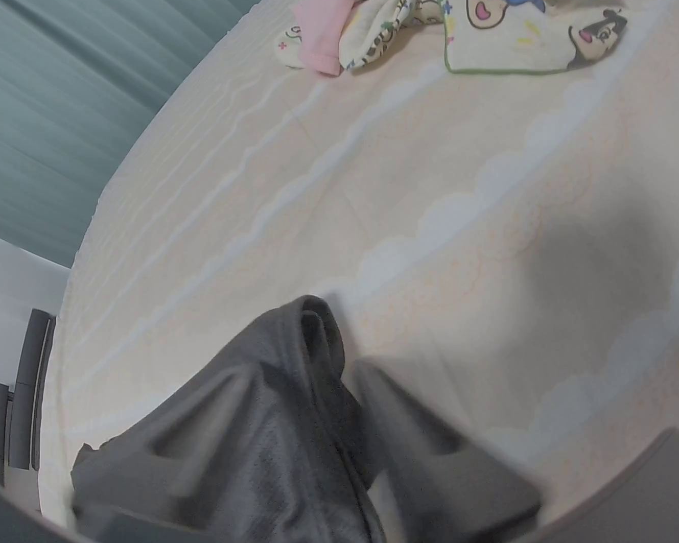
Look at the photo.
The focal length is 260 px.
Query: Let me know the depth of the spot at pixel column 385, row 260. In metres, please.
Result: Around 0.109 metres.
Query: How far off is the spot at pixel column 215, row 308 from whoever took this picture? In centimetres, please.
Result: It's about 15.8 centimetres away.
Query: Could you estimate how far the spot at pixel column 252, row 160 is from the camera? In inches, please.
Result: Somewhere near 7.6 inches.
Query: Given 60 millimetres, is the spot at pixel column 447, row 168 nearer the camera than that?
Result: no
